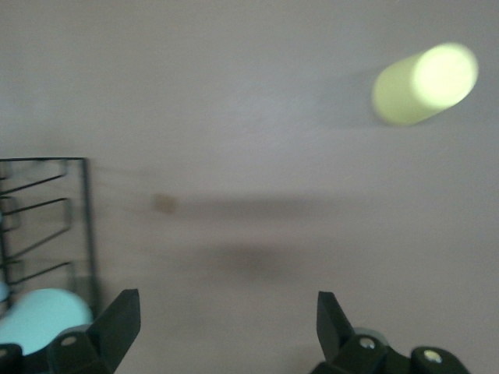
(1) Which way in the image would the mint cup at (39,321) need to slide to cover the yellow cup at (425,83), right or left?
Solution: right
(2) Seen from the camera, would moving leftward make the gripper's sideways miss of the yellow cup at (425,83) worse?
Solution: yes
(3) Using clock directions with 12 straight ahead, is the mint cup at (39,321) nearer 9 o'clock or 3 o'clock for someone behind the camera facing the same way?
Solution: 9 o'clock
